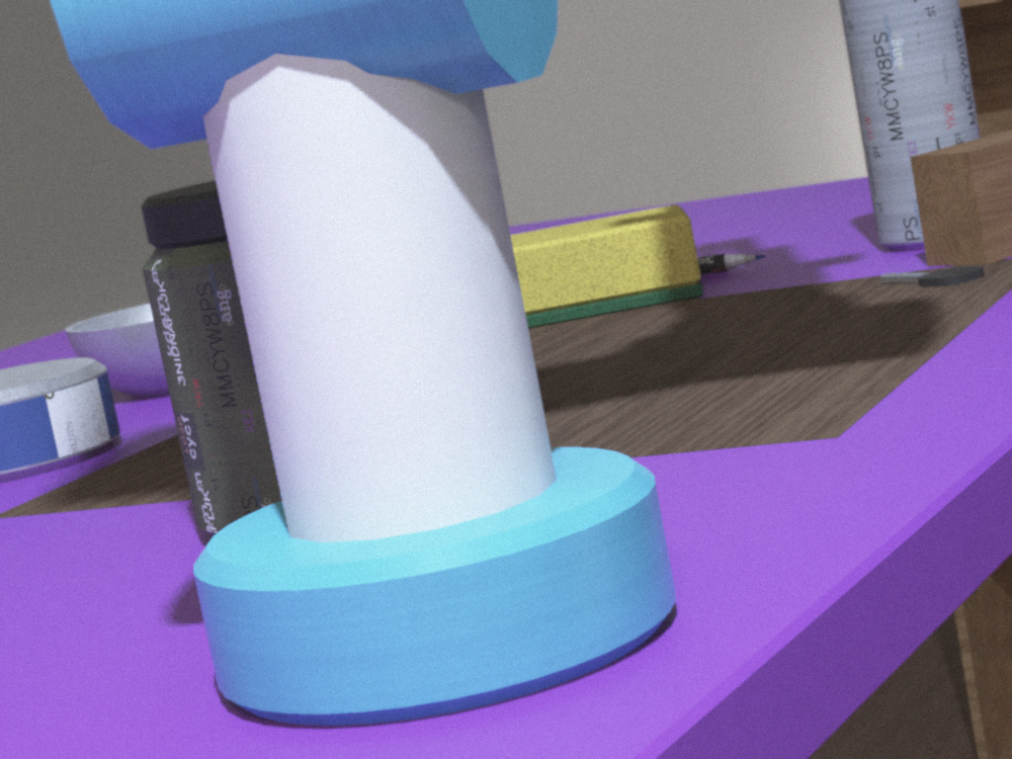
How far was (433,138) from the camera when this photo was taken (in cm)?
48.8

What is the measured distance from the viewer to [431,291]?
489 millimetres

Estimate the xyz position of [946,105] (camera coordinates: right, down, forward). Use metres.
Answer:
(0.198, -0.124, 1.044)

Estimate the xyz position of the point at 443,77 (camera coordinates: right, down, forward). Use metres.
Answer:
(-0.013, -0.063, 0.484)

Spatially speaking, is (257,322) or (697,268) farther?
(697,268)

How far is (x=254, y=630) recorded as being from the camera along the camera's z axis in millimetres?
490

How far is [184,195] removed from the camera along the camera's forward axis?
0.666 meters

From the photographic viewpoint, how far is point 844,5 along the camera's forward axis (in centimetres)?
105.5

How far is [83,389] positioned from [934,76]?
407 millimetres

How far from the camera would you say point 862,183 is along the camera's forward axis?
4.642 feet

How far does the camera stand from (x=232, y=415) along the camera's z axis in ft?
2.188

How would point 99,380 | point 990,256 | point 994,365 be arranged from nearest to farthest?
1. point 994,365
2. point 99,380
3. point 990,256

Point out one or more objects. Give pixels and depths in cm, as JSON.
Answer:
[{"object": "sponge", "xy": [607, 266], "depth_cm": 103.8}]

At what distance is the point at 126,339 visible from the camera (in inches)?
40.38

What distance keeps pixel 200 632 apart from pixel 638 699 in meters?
0.165

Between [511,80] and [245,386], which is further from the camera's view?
[245,386]

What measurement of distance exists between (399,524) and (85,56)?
119 mm

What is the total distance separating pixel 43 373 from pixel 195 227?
27.9 centimetres
